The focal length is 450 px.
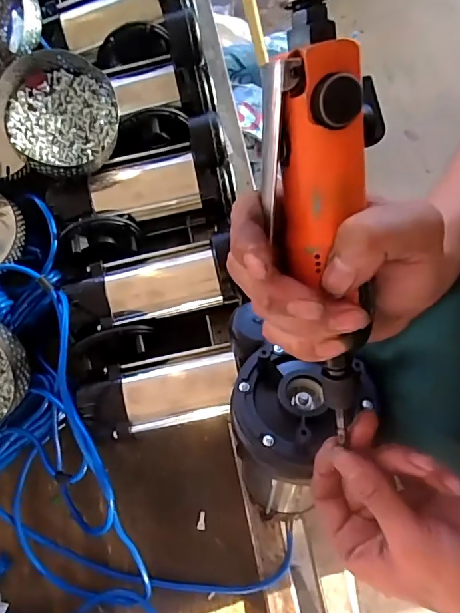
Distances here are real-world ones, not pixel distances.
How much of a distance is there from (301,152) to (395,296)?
8.8 cm

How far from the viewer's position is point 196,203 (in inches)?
22.29

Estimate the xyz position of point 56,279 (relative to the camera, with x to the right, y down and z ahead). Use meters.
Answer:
(-0.230, -0.035, 0.584)

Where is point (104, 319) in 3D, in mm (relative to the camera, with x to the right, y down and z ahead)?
(-149, 15, 521)

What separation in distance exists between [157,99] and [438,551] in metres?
0.56

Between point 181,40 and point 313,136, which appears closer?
point 313,136

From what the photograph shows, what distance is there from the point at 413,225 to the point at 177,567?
515 millimetres

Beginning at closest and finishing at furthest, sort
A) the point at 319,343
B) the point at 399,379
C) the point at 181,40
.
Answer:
the point at 319,343 < the point at 399,379 < the point at 181,40

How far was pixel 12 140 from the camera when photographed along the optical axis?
0.53 metres

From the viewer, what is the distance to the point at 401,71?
1.85 m

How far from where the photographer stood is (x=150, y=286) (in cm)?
53.0

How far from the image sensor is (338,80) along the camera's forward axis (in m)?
0.18

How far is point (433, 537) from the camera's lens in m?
0.25

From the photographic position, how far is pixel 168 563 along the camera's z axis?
21.21 inches

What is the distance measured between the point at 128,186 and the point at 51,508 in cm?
42.4

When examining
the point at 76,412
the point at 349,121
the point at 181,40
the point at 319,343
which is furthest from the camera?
the point at 181,40

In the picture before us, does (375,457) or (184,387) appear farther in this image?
(184,387)

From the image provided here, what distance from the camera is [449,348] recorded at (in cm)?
30.4

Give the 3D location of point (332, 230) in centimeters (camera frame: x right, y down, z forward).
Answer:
(4.4, -3.3, 20.4)

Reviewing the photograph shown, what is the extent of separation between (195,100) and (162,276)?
229 mm

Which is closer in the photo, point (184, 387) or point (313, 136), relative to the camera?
point (313, 136)

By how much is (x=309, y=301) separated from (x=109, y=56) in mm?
563

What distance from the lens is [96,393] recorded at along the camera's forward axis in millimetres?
511
